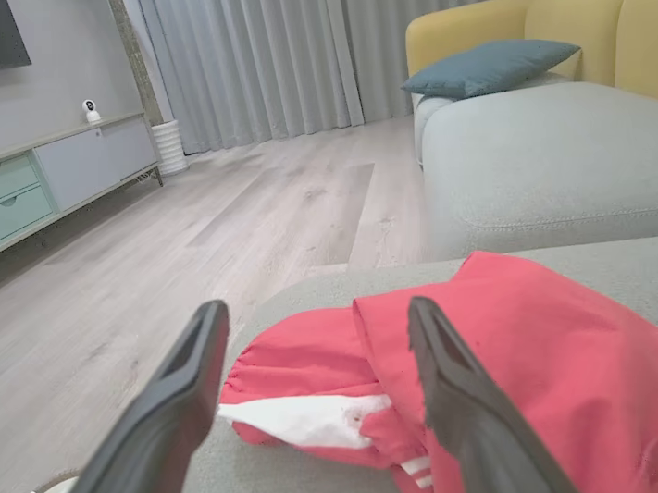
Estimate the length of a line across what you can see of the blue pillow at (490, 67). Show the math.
Real size ≈ 63.3 cm
Edge pixels: (403, 85), (577, 50)
Size in the image = √((577 - 403)² + (85 - 50)²) = 177 px
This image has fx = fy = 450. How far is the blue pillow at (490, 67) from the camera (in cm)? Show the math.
Distance = focal length · real size / size in the image = 450 · 63.3 / 177 = 160.9 cm
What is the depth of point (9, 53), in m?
2.29
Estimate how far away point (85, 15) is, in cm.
297.6
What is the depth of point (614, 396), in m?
0.19
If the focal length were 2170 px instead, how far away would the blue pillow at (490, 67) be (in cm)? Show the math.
Distance = focal length · real size / size in the image = 2170 · 63.3 / 177 = 776.1 cm
